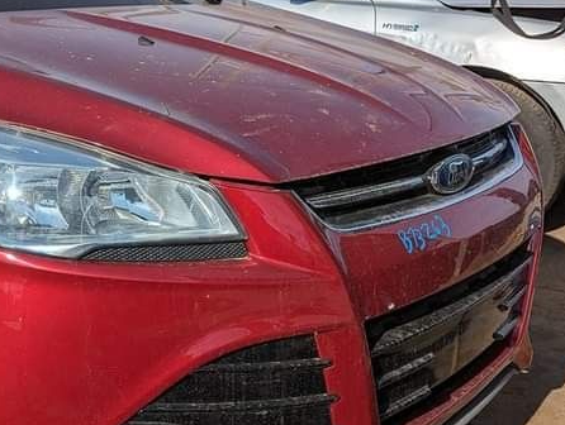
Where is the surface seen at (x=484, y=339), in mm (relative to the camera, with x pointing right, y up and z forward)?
(455, -293, 2322)

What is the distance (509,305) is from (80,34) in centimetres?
120

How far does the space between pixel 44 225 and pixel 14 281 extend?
0.11m

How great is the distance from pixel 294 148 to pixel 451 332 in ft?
1.86

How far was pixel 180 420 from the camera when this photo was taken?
1.69 m

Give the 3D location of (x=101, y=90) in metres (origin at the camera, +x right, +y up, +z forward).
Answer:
(-0.34, 0.23, 1.83)

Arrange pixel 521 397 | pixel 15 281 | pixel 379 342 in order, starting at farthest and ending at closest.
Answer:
1. pixel 521 397
2. pixel 379 342
3. pixel 15 281

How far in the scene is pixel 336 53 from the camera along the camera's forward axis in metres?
2.52

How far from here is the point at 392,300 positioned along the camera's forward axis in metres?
1.88

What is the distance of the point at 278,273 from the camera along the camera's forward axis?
1710mm

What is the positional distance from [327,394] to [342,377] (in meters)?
0.04

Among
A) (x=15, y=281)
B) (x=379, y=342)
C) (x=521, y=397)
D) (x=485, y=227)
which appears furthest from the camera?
(x=521, y=397)

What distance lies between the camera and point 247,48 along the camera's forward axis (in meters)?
2.37

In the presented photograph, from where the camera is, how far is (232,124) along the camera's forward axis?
1.84 metres

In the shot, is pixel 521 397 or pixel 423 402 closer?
pixel 423 402

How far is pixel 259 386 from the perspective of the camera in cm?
173

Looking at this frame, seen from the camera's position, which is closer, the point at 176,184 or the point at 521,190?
the point at 176,184

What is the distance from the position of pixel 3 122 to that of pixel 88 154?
6.5 inches

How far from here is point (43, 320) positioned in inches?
61.6

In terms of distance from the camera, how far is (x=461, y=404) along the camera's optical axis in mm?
2221

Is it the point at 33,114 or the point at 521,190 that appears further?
the point at 521,190

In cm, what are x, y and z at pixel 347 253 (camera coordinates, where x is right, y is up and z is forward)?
(11, -8, 181)

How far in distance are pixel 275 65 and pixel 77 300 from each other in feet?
2.88
